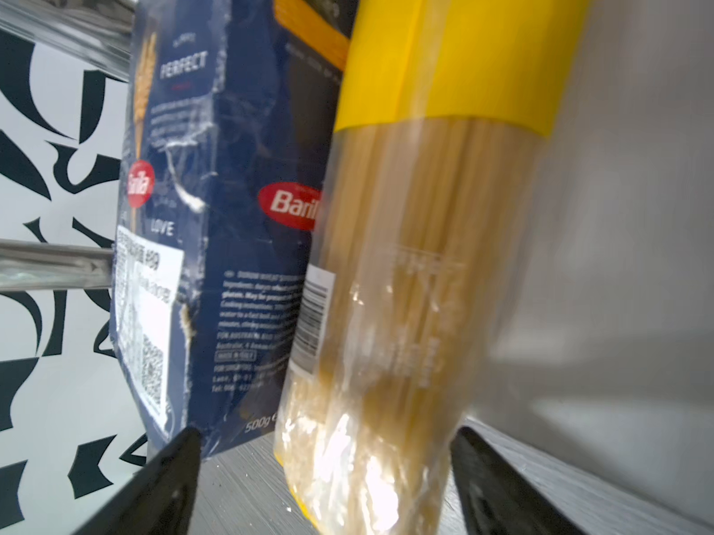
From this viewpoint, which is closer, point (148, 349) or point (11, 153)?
point (148, 349)

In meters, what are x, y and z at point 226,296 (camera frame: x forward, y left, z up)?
(0.098, 0.044, -0.009)

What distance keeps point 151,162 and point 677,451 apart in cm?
22.6

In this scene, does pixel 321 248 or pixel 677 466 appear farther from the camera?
pixel 677 466

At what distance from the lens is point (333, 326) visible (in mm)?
97

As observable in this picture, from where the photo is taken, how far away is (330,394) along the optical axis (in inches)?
3.83

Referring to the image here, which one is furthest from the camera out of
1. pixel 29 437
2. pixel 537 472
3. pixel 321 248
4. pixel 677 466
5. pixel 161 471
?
pixel 29 437

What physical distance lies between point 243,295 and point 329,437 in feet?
0.172

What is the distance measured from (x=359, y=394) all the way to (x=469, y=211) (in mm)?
58

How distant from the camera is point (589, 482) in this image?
139mm

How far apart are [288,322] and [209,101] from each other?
0.074m

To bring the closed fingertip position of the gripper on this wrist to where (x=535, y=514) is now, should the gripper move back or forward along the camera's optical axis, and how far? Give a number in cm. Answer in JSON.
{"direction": "back", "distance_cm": 3.1}

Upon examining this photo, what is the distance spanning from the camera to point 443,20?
0.079 meters

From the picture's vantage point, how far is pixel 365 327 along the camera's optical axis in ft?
0.295

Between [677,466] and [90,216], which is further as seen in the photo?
[90,216]

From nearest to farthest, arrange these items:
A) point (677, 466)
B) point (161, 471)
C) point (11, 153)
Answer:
point (161, 471)
point (677, 466)
point (11, 153)

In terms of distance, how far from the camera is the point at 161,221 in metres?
0.104

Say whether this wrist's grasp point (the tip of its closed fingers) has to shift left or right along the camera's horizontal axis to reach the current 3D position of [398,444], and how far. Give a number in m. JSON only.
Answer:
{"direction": "right", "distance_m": 0.019}

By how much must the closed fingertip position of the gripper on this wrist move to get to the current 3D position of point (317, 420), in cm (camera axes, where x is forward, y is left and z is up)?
(0.6, 0.6, 0.3)

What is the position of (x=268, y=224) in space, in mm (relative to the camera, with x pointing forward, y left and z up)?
(102, 31, 14)

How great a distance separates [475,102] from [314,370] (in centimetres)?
8.6

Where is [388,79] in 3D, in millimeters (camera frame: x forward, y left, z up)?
(88, -9, 51)

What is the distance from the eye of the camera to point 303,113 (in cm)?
10.5

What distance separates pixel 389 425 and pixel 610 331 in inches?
4.31

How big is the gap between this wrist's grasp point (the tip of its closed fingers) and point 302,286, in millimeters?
51

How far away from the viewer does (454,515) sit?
0.571ft

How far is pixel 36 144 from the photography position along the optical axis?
41.2cm
